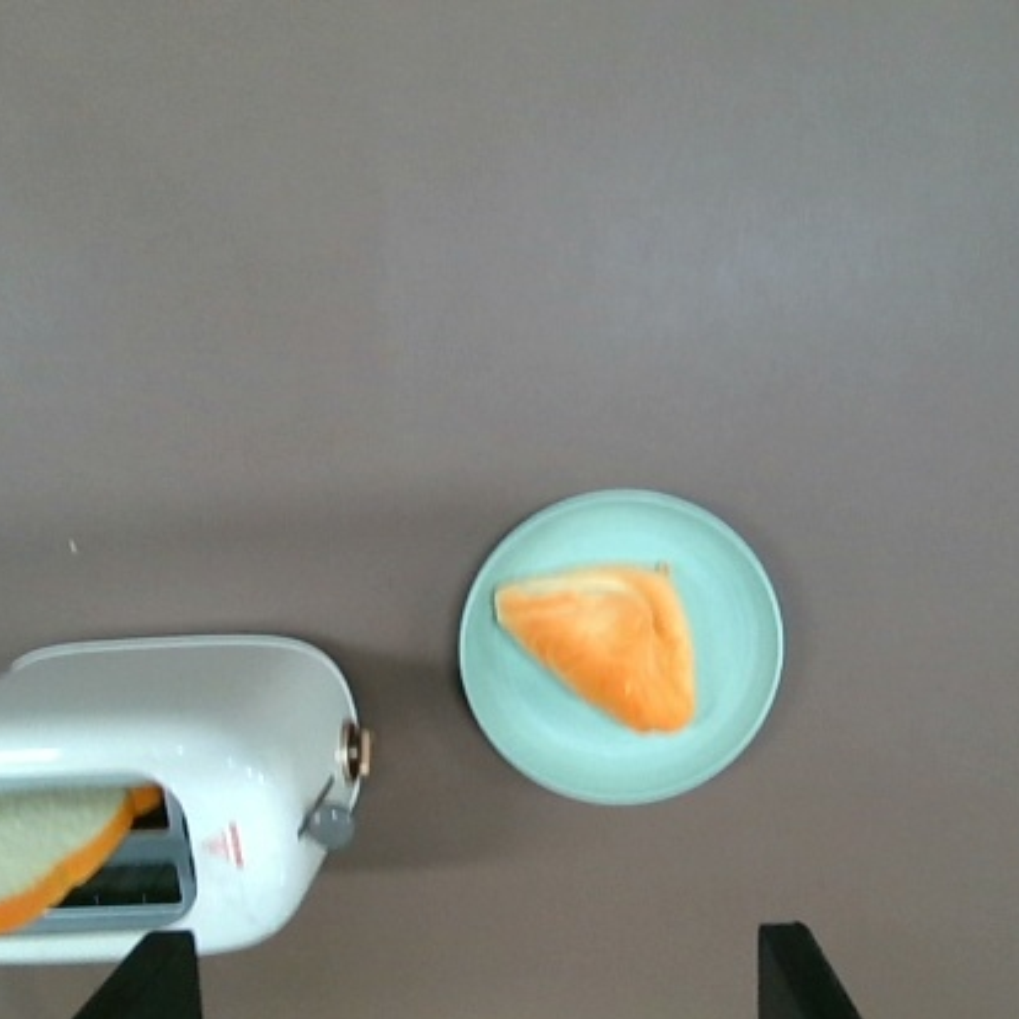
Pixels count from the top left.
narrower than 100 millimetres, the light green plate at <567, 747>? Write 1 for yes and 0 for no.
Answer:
0
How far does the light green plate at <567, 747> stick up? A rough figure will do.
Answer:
18 millimetres
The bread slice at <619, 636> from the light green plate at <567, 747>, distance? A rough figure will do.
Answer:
96 millimetres
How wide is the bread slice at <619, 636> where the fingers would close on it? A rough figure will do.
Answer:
98 millimetres
